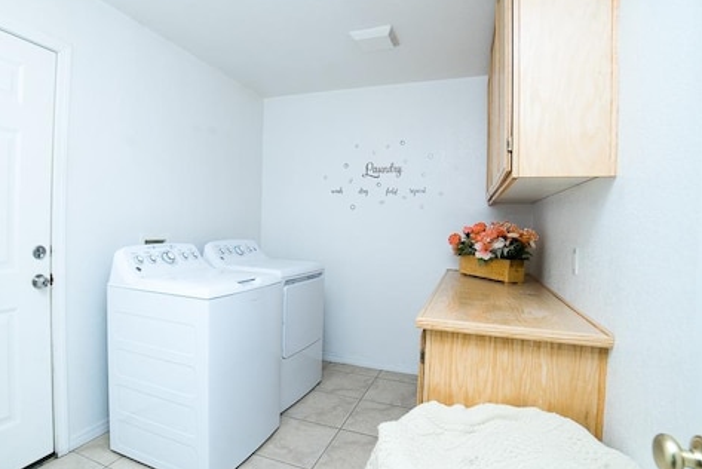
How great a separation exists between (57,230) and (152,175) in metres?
0.66

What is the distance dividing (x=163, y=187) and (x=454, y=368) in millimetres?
1960

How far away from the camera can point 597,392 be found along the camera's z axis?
1.24 m

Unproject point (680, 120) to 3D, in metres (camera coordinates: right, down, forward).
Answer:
(0.66, -0.23, 0.87)

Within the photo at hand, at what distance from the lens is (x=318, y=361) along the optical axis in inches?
110

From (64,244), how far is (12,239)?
0.21m

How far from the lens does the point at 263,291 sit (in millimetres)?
1947

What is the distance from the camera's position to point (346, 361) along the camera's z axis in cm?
326

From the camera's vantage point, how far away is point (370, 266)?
3.21m

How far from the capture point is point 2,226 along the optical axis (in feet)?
4.76

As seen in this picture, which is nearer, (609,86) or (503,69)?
(609,86)

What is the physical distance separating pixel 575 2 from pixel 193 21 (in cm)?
186

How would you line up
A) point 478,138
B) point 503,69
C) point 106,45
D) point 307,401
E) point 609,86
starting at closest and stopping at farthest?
point 609,86 → point 503,69 → point 106,45 → point 307,401 → point 478,138

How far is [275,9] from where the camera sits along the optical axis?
198 centimetres

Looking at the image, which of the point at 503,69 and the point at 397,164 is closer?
the point at 503,69

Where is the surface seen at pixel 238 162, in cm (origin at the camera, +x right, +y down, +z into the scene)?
(-96, -60, 307)

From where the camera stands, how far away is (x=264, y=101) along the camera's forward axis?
3431 mm

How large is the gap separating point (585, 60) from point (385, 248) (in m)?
2.13

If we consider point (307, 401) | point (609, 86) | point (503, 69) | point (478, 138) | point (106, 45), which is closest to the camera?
point (609, 86)

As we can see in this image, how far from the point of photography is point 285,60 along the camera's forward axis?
2622mm

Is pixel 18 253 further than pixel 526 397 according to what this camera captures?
Yes

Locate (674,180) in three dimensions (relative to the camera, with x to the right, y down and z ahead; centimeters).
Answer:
(67, -11, 89)

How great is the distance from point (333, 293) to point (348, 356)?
549 millimetres
